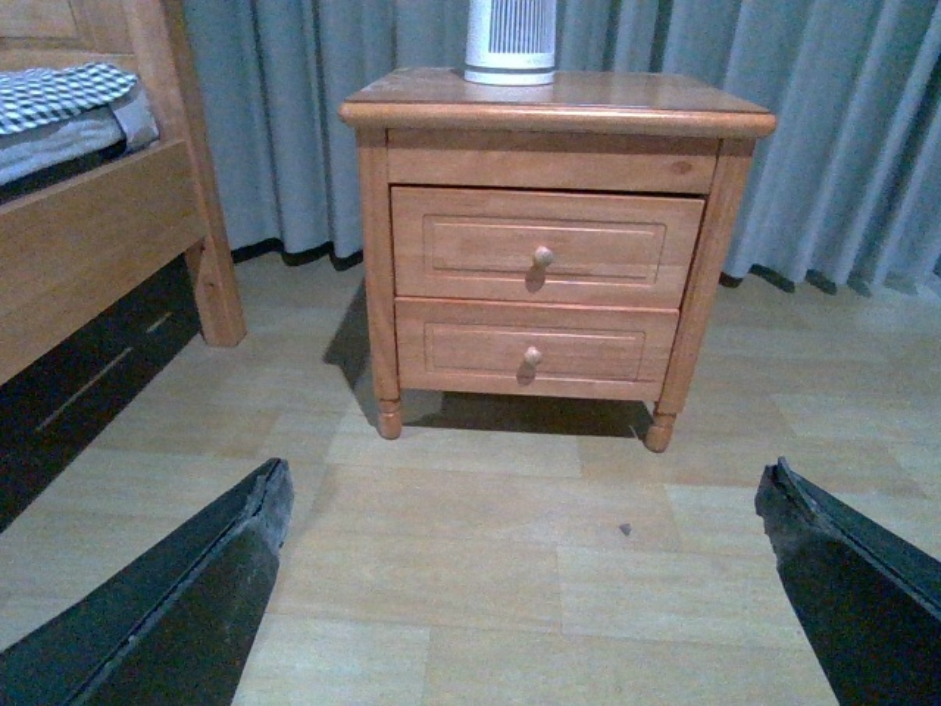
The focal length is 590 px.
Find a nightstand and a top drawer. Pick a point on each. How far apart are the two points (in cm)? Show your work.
Nightstand: pixel (547, 224), depth: about 70.1 cm
Top drawer: pixel (488, 158), depth: about 65.7 cm
Difference across the image: about 9.6 cm
Depth difference = 70.1 - 65.7 = 4.4 cm
Total distance = sqrt(difference across the image^2 + depth difference^2) = sqrt(9.6^2 + 4.4^2) = 10.6 cm
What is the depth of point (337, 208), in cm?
125.2
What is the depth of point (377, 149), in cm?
65.9
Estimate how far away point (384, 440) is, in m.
0.897
